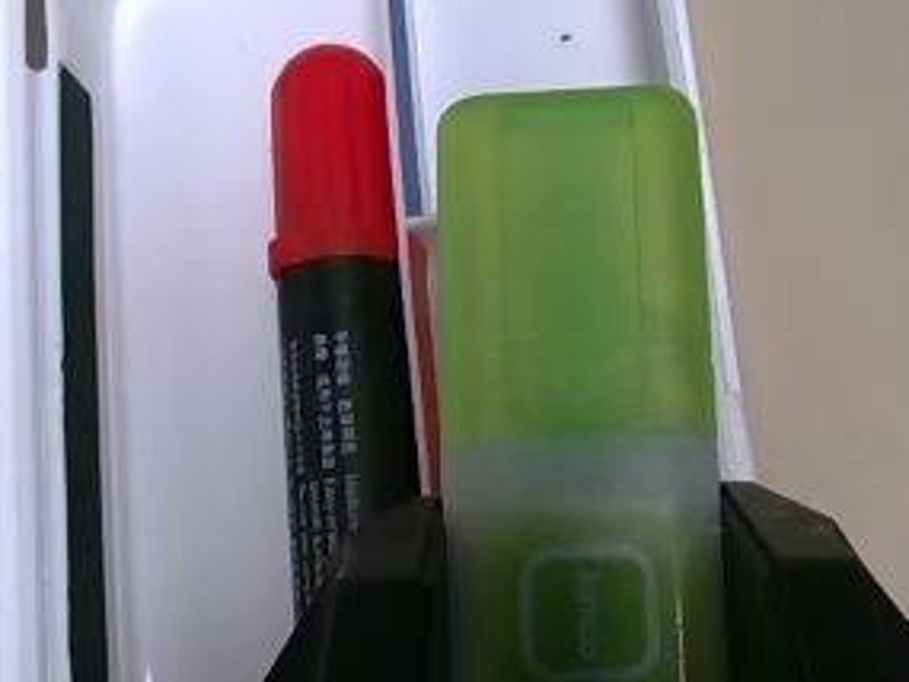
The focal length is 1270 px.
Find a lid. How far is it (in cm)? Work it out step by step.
Position in the image: (569, 189)
Edges: (441, 269), (706, 259)
Size in pixels = √((706 − 441)² + (269 − 259)²) = 265 px
Actual size ≈ 2.4 cm
Distance = focal length × actual size ÷ size in pixels = 1270 × 2.4 ÷ 265 = 11.5 cm
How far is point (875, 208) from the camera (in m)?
0.17
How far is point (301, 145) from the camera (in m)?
0.17
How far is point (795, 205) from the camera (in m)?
0.17
